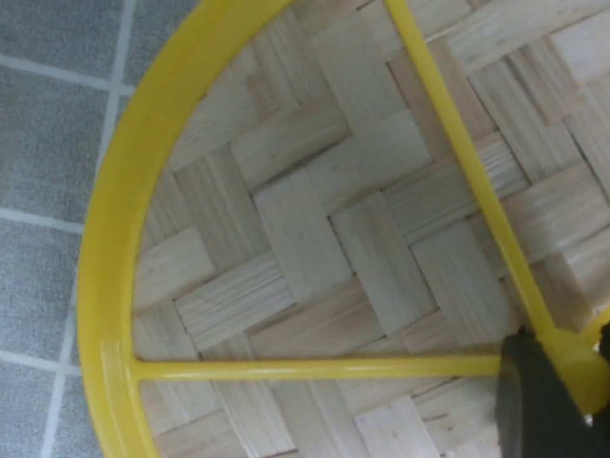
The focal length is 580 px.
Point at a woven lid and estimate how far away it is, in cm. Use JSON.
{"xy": [317, 235], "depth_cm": 13.9}
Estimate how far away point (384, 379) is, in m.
0.141
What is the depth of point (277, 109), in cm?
14.0
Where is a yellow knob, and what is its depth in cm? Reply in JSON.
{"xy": [581, 375], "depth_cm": 10.7}
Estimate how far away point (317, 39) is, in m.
0.138
